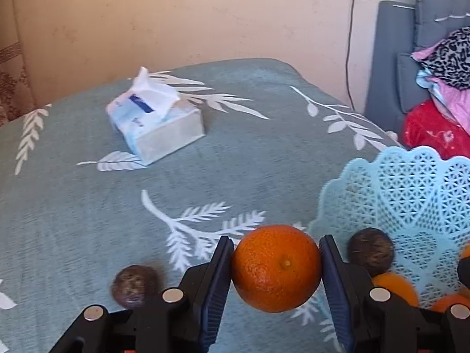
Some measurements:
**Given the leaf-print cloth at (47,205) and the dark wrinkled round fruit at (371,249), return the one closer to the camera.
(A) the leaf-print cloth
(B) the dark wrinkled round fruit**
B

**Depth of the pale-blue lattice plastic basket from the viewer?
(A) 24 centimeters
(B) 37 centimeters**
A

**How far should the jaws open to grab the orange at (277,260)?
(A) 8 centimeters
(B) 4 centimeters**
B

